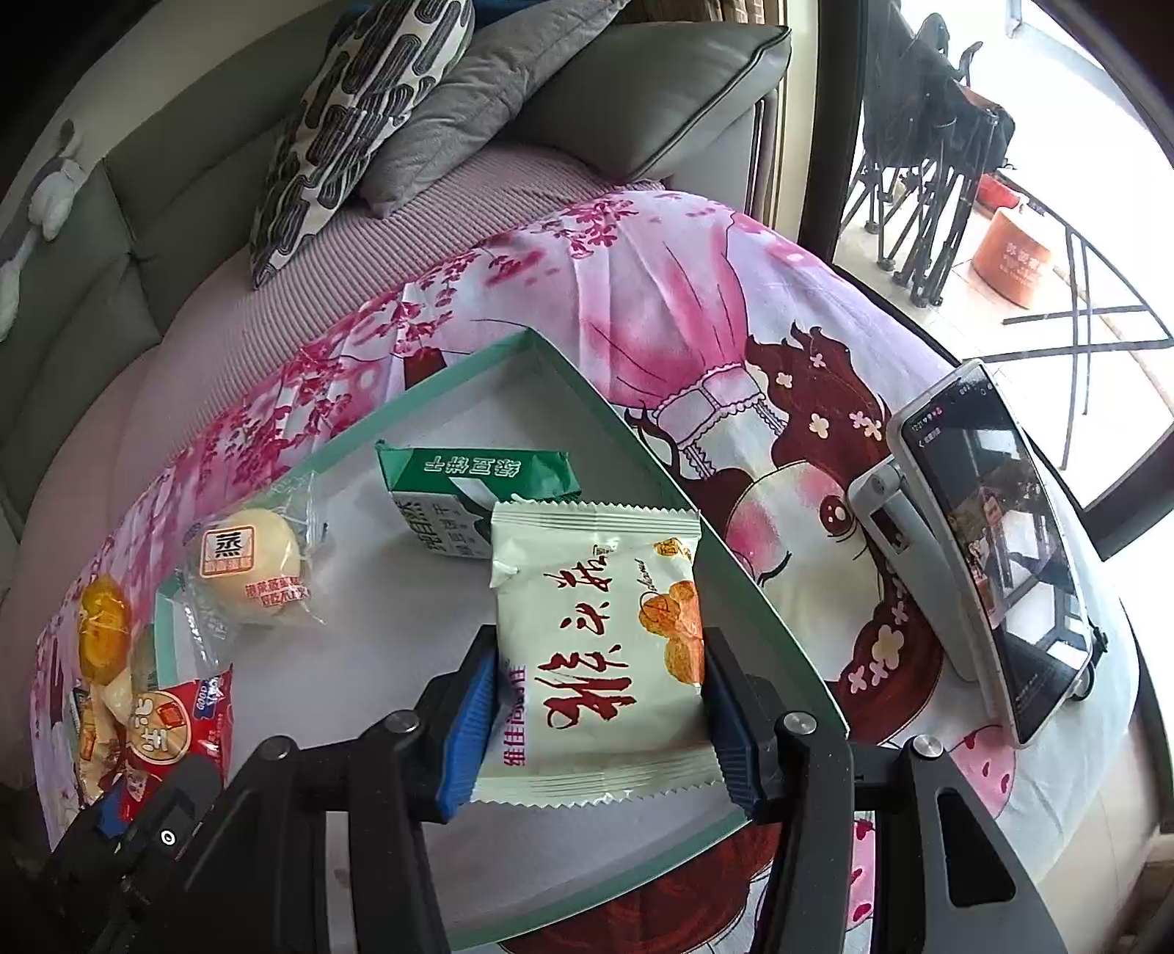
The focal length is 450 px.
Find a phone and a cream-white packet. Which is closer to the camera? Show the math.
Phone: pixel (963, 459), depth ≈ 12.6 cm
Cream-white packet: pixel (601, 650), depth ≈ 9.8 cm
Comparison: 9.8 < 12.6
Closer to the camera: cream-white packet
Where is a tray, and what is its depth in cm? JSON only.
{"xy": [405, 610], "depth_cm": 18.3}
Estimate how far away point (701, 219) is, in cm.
29.3
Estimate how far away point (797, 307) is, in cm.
23.7
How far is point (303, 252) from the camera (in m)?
0.36
